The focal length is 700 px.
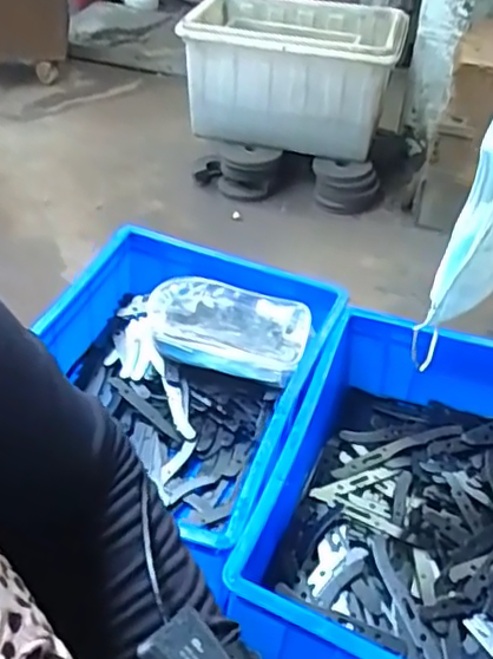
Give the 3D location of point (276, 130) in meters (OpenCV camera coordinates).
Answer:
(0.095, -0.629, 2.222)

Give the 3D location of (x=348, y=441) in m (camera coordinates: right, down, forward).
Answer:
(0.114, 0.125, 0.778)

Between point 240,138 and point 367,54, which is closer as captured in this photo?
point 367,54

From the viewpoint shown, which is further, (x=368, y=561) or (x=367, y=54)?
(x=367, y=54)

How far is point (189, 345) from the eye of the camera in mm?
809

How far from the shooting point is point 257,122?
2251 millimetres

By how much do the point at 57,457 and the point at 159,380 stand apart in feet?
1.726

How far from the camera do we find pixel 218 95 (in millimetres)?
2226

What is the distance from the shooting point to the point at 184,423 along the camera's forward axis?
806 mm

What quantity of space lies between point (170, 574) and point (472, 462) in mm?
476

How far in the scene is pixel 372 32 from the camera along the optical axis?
217.7 centimetres

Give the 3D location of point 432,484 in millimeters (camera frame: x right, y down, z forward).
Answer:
(193, 161, 720)

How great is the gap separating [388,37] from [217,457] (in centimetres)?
168.3

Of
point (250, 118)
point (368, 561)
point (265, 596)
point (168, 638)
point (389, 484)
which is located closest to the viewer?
point (168, 638)

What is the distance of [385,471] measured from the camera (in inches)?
29.20

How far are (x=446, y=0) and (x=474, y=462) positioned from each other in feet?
6.445

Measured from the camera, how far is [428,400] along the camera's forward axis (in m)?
0.827

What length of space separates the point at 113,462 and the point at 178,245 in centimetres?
55.9

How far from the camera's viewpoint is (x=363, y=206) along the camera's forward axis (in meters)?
2.328

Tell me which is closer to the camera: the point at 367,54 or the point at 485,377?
the point at 485,377

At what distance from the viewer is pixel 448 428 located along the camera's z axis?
78.4cm

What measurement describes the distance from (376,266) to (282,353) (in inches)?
49.14

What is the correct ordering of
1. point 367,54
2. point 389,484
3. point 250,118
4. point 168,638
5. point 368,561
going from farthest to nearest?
point 250,118 → point 367,54 → point 389,484 → point 368,561 → point 168,638
